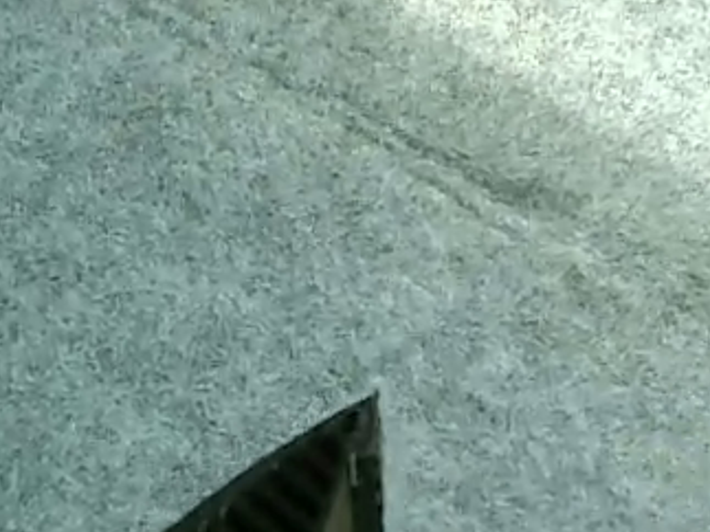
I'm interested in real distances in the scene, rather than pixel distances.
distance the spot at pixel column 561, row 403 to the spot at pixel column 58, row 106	13.3 centimetres
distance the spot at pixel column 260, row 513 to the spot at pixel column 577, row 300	12.7 centimetres
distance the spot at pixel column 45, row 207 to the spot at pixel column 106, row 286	2.3 centimetres
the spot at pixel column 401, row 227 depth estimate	22.6 centimetres
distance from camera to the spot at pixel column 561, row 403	21.7 centimetres
